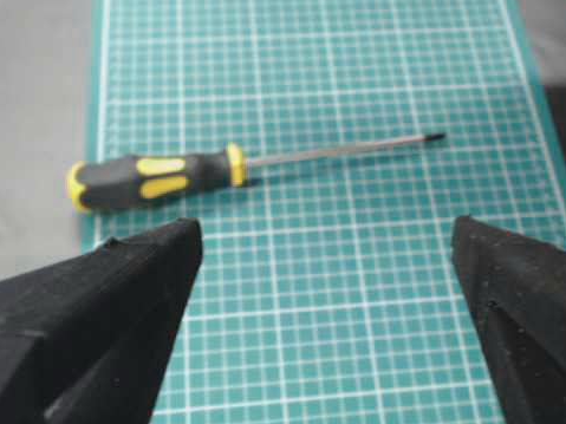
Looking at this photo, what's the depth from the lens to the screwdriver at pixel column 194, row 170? approximately 16.6 in
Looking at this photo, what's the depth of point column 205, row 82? approximately 18.9 in
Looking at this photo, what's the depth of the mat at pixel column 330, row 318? approximately 16.1 in
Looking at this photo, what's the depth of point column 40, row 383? approximately 3.1 in
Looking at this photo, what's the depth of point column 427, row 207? approximately 17.5 in
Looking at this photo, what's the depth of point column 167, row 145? approximately 18.0 in
